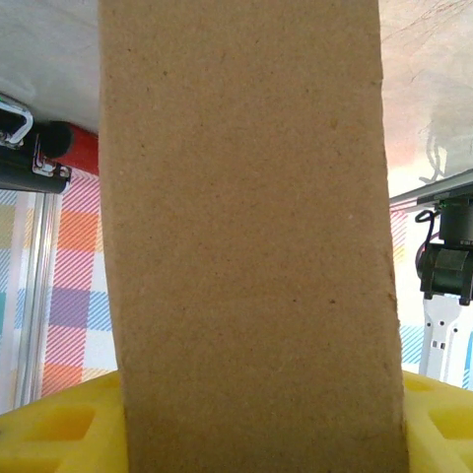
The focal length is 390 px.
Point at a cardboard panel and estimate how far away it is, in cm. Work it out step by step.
Pixel: (243, 227)
Edge pixels: (104, 246), (390, 227)
Size in the image = sqrt((390 - 104)**2 + (246 - 227)**2) = 287 px
Real size ~ 5.1 cm
Depth = focal length * real size / size in the image = 390 * 5.1 / 287 = 6.9 cm
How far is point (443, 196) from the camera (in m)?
0.548
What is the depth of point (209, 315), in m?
0.069
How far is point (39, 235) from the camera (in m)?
0.852
